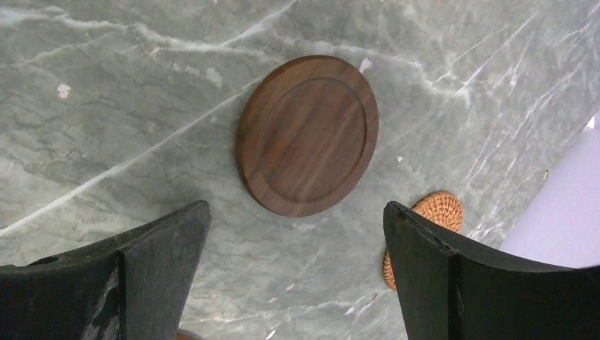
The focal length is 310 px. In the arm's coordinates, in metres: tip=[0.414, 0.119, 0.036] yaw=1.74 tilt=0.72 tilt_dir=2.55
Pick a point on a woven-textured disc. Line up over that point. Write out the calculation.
Woven-textured disc: pixel (438, 207)
Spot straight below the gripper: (276, 192)
Error right in the picture ≈ 0.150 m
Error up in the picture ≈ -0.053 m
Picture right, in the arm's axes = (cos(yaw), sin(yaw)) = (cos(1.74), sin(1.74)) = (-0.168, 0.986)
Picture up, in the arm's axes = (-sin(yaw), cos(yaw)) = (-0.986, -0.168)
Move = error right * picture right + error up * picture up = 0.150 * (-0.168, 0.986) + (-0.053) * (-0.986, -0.168) = (0.027, 0.157) m
Goal = tip + move = (0.414, 0.119) + (0.027, 0.157) = (0.441, 0.276) m
Distance to move = sqrt(0.027^2 + 0.157^2) = 0.159 m
Lined up before the move (within 0.02 m)? 0.159 >= 0.02, so no
